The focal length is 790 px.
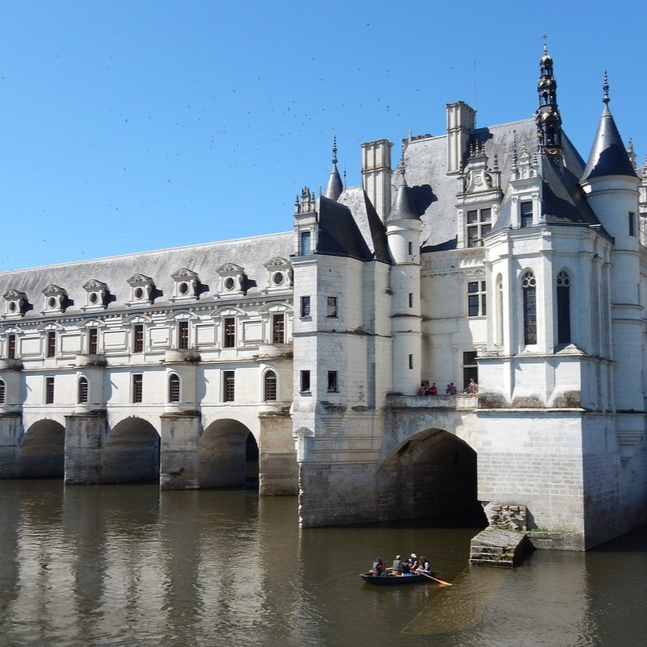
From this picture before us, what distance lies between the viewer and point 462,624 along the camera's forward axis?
18366 millimetres

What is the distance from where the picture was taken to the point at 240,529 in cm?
3177

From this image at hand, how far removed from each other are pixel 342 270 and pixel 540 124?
34.4 feet

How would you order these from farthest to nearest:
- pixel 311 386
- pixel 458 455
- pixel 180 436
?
1. pixel 180 436
2. pixel 458 455
3. pixel 311 386

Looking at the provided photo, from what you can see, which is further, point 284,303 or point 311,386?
point 284,303

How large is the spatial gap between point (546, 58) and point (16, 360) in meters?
38.0

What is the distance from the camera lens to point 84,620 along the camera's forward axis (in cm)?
1888

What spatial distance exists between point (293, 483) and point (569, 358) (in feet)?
60.8

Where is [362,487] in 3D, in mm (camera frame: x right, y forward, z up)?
(1618, 32220, -6728)

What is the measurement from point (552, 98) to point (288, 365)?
1818cm

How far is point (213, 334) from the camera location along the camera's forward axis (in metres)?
45.2

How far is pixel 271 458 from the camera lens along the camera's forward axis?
40.6 metres

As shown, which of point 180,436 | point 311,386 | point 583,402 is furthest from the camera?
point 180,436

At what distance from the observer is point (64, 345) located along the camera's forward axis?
5128 centimetres

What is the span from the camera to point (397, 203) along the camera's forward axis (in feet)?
111

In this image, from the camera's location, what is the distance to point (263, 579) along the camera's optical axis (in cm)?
2322

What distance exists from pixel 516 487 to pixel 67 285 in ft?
122

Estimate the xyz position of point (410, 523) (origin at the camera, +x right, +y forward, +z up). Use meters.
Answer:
(3.60, 32.51, -8.29)

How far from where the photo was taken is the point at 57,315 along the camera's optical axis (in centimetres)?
5168

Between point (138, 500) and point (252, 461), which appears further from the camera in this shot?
point (252, 461)

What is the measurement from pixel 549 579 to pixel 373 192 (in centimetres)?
1930

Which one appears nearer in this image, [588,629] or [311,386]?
[588,629]

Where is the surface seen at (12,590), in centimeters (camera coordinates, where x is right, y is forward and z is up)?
(-875, 2185, -749)
